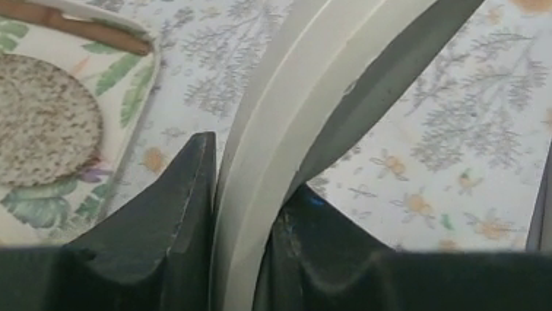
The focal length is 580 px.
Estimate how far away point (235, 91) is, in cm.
50.8
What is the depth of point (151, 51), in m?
0.53
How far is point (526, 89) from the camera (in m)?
0.47
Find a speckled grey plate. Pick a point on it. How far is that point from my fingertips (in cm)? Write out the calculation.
Where the fingertips would meet: at (237, 150), depth ≈ 14.9 cm
Speckled grey plate: at (9, 116), depth ≈ 52.1 cm
Forward = object depth - fingertip depth = 52.1 - 14.9 = 37.2 cm
Right of the fingertips ≈ -21.1 cm
Down from the fingertips ≈ 1.4 cm
Total distance = √(forward² + right² + down²) = √(37.2² + (-21.1)² + 1.4²) = 42.8 cm
